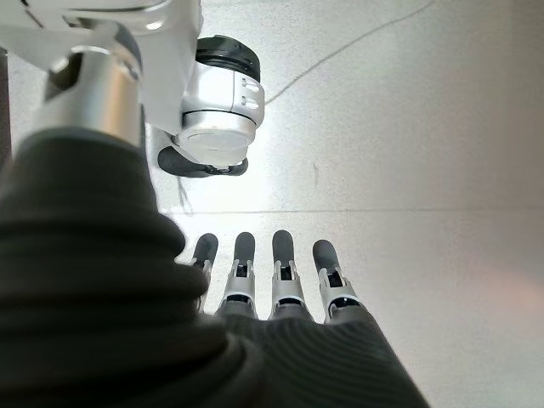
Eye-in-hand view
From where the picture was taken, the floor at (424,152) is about fifty centimetres away.
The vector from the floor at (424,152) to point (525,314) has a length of forty-five centimetres.
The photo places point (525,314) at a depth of fifty-four centimetres.
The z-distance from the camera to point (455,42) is forty-eight centimetres.
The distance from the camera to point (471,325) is fifty-four centimetres.
